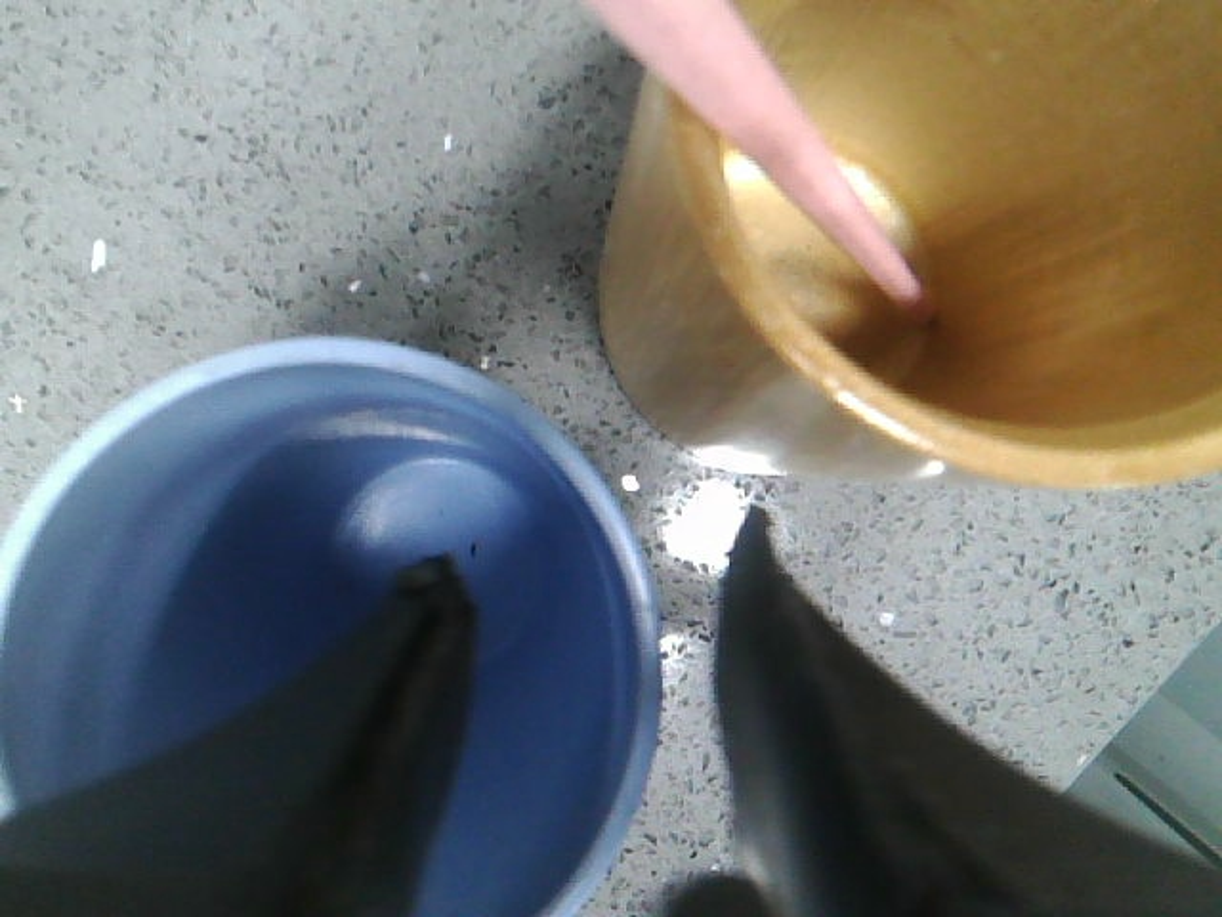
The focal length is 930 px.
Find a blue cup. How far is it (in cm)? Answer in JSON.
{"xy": [239, 511], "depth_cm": 15.7}
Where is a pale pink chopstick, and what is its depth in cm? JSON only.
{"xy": [694, 42], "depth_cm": 7.5}
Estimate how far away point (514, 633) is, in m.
0.204
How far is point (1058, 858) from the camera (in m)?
0.065
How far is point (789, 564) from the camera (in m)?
0.216
